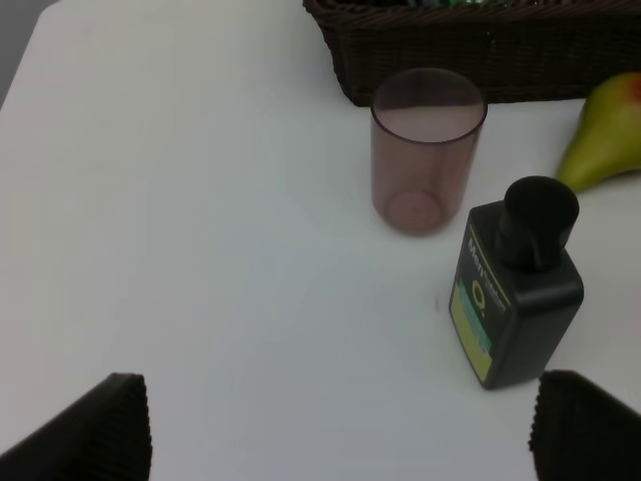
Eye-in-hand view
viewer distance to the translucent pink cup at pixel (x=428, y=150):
33.7 cm
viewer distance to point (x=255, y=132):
47.1 cm
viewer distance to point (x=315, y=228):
41.9 cm
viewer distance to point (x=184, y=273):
39.7 cm
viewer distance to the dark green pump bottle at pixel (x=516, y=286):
27.0 cm
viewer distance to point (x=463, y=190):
39.0 cm
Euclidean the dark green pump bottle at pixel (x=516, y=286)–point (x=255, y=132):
26.6 cm
